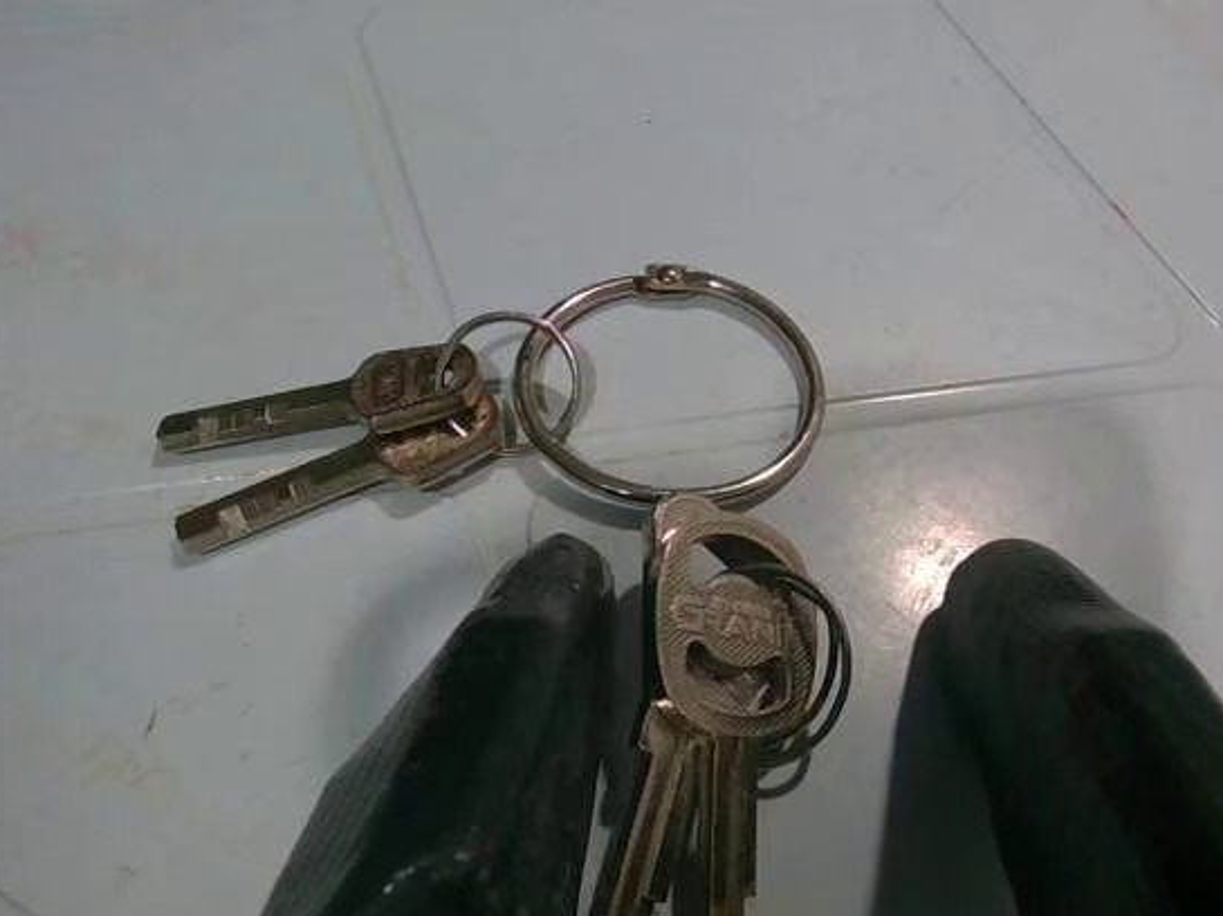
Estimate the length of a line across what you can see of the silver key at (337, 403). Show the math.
Physical size: about 4.1 cm
Edges: (159, 448), (477, 369)
Size in pixels = sqrt((477 - 159)^2 + (448 - 369)^2) = 328 px
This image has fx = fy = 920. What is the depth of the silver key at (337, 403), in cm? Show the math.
Distance from the camera = focal length * physical size / size in pixels = 920 * 4.1 / 328 = 11.5 cm
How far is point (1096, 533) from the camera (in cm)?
12.0
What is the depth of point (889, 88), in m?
0.169
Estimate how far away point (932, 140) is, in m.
0.162
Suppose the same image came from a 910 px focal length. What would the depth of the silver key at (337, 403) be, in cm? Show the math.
Distance from the camera = focal length * physical size / size in pixels = 910 * 4.1 / 328 = 11.4 cm
